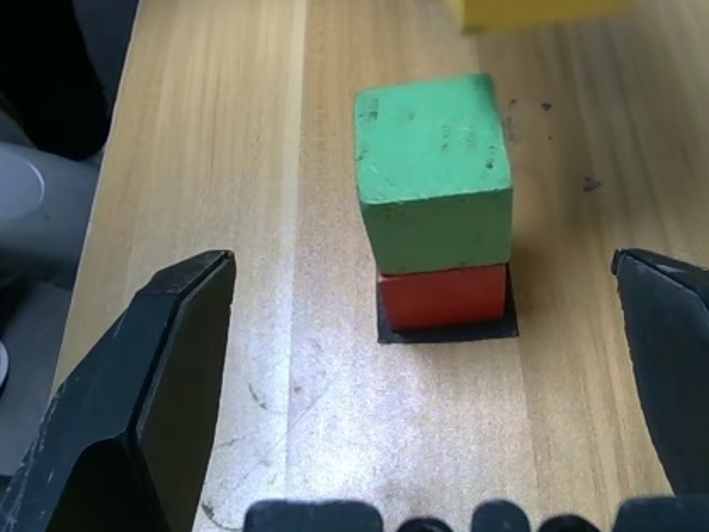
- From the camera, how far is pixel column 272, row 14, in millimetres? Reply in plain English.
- The range from the camera to pixel column 272, row 14 is 326 mm.
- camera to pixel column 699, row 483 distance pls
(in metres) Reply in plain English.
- The distance between the lens and pixel column 699, row 483 is 0.09 m.
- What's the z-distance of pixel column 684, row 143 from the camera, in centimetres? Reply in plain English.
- Along the camera's viewing axis, pixel column 684, row 143 is 25 cm out.
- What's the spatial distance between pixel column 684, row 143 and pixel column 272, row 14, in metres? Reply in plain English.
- Measured point to point, pixel column 684, row 143 and pixel column 272, row 14 are 0.20 m apart.
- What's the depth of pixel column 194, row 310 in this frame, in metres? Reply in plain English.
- Pixel column 194, row 310 has a depth from the camera of 0.10 m.
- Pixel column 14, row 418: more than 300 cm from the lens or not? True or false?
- False.
